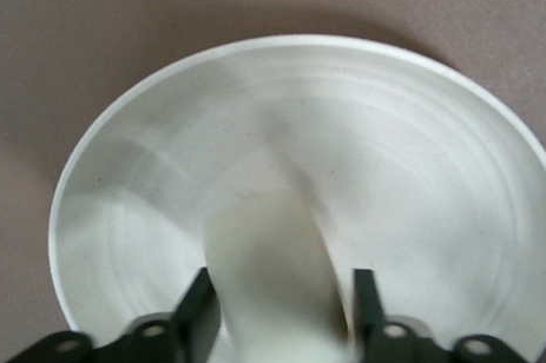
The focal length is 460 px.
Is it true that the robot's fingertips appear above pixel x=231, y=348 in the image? yes
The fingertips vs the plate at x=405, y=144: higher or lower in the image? lower
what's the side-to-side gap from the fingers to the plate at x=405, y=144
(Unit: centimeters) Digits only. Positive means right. +4.3
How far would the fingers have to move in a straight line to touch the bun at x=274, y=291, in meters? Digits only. 0.025
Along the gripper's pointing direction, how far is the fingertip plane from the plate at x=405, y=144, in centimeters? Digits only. 0.8
